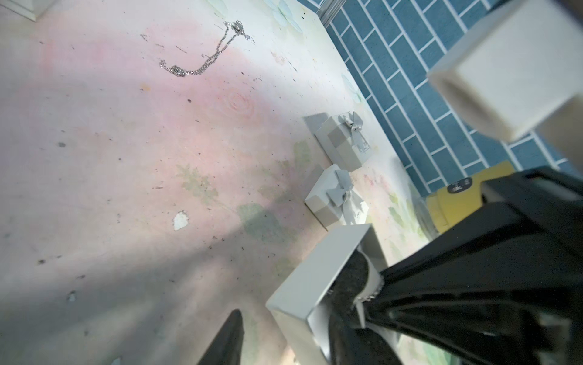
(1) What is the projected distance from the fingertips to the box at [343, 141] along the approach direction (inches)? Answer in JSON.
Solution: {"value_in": 8.3}
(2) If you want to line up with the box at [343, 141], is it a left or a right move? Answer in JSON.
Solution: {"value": "right"}
